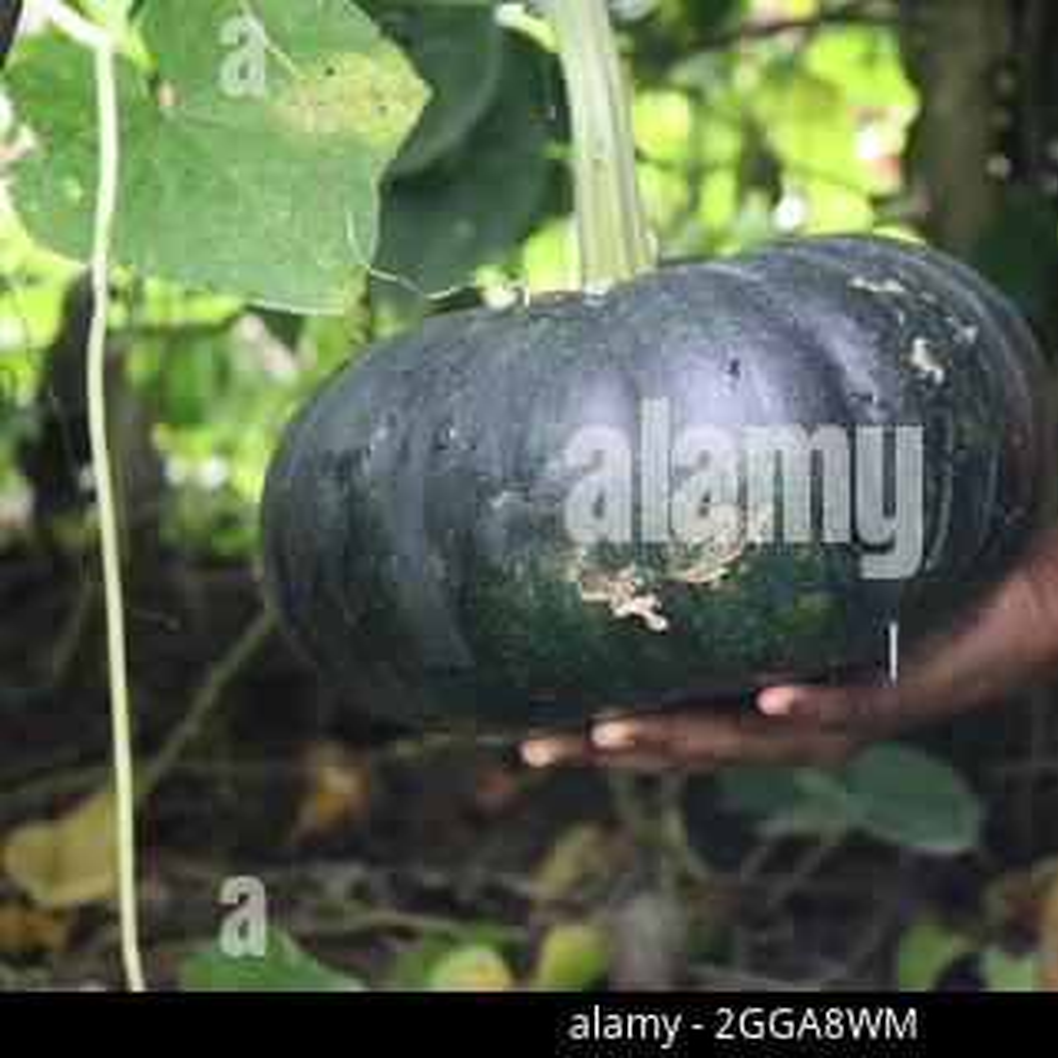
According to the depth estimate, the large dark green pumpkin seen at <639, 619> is 1.08 meters from the camera.
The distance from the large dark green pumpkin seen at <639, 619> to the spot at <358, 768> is 0.64 meters.
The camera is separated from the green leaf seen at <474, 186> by 1.50 meters.
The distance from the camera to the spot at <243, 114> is 1.08 meters.
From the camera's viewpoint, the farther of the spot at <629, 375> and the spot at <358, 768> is the spot at <358, 768>.
